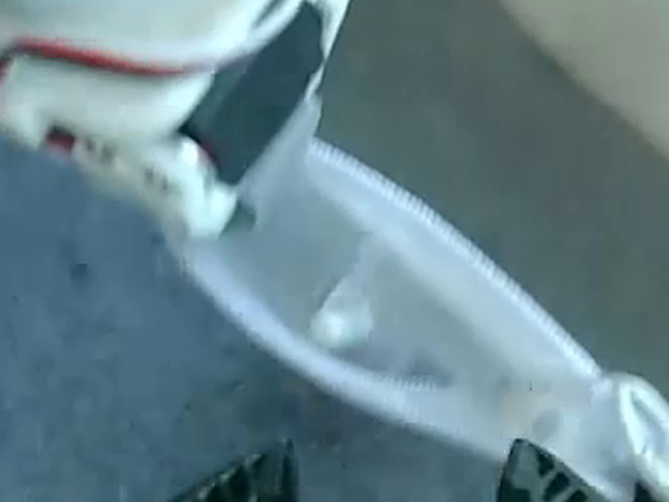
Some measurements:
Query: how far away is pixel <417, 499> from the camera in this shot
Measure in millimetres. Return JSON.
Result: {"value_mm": 340}
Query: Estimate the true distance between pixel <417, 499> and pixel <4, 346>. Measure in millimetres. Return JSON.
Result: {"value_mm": 170}
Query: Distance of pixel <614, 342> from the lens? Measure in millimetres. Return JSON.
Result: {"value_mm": 429}
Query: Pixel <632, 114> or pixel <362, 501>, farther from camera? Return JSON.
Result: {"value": "pixel <632, 114>"}
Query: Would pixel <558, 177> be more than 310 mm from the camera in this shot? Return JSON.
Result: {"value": true}
